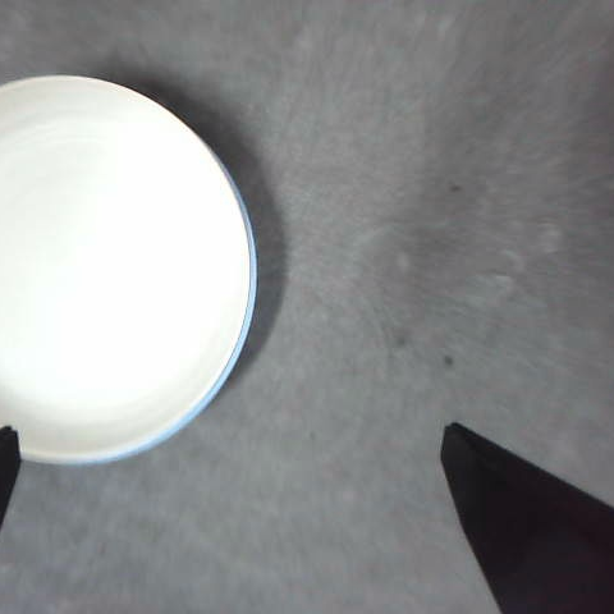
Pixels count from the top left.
Is the target, the thin blue crescent, left or right of where the fingers are? Return JSON.
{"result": "right"}
How far off is the white plate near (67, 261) from the hand's fingertips (cm)? Return JSON.
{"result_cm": 22.8}
How much does the wrist need to advance for the fingertips to be even with the thin blue crescent (cm)? Return JSON.
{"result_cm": 17.4}
